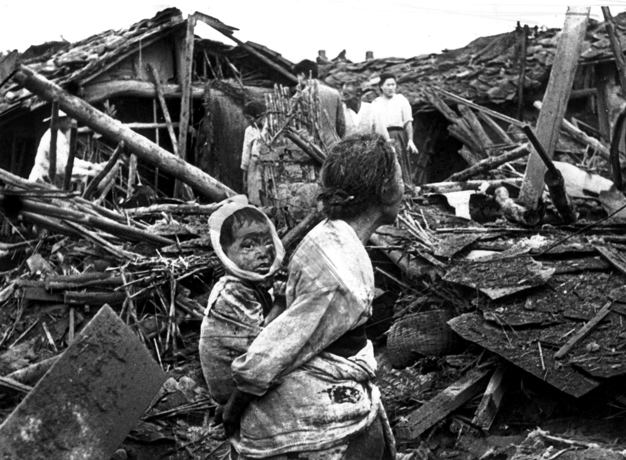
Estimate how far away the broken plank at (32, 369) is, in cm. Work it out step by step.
Endpoints: (5, 376), (62, 352)
Physical span: about 42.2 cm
Span in the image = sqrt((62 - 5)^2 + (376 - 352)^2) = 62 px
Focal length: about 800 px
Distance from the camera = focal length * physical span / span in the image = 800 * 42.2 / 62 = 544.5 cm
